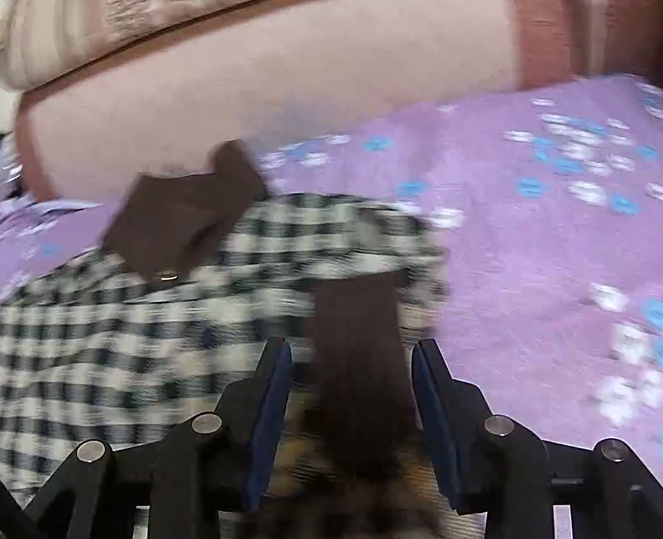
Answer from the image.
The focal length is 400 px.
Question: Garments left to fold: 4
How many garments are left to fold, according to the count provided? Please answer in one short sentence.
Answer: There are 4 garments left to fold.

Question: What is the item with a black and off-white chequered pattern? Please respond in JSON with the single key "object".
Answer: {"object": "garment"}

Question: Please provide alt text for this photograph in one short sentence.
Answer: A two-fingered gripper reaches towards a checked garment with brown parts lying on a flowered cloth.

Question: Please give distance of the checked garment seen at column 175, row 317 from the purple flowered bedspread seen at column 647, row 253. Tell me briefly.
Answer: ~13 inches

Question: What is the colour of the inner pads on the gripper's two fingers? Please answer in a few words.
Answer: Dark blue

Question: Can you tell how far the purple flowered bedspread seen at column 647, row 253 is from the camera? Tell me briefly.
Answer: The camera is 8 inches from the purple flowered bedspread seen at column 647, row 253.

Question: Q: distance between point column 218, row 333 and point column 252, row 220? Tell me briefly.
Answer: About 4 inches.

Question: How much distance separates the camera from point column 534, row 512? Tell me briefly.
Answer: Close to 2 inches.

